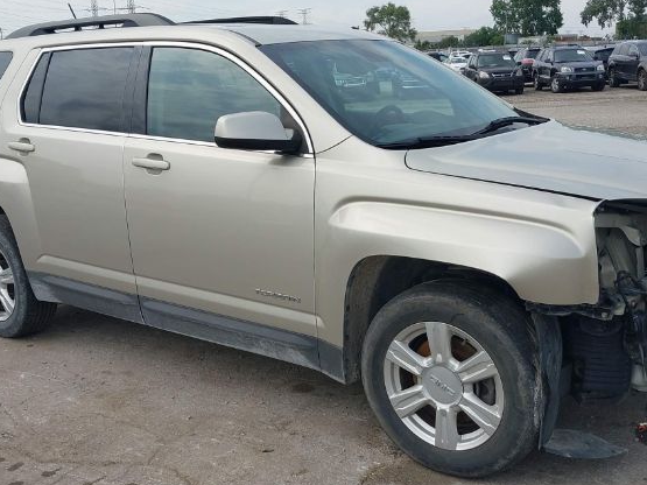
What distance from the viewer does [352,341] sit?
402cm

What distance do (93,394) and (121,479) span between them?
42.8 inches

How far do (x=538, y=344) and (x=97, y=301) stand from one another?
8.79 feet

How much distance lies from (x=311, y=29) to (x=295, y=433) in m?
2.17

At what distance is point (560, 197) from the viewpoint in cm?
335

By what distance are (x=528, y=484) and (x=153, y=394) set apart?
2.11 m

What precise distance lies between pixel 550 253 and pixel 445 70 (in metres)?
2.23

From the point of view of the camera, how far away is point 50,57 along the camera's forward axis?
5.40m

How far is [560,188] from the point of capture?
3.41 meters

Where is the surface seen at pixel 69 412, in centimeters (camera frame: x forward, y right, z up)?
(462, -130, -87)

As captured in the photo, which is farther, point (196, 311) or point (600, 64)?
point (600, 64)

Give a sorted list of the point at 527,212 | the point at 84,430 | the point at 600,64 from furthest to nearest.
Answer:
the point at 600,64, the point at 84,430, the point at 527,212

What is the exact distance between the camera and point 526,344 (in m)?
3.45

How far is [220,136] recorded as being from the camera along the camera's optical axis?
3.95 m

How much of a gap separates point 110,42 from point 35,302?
1.73 metres

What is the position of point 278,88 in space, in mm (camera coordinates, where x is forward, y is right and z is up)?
(4189, -211, 718)

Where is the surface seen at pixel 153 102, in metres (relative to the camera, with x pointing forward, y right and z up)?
(4.69, -0.88, 0.73)

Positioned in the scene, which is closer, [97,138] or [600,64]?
[97,138]

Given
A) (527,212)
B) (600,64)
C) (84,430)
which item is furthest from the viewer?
(600,64)

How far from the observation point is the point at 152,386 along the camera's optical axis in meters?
4.92

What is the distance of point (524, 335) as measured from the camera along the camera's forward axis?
3.47m

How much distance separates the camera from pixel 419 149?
394 centimetres
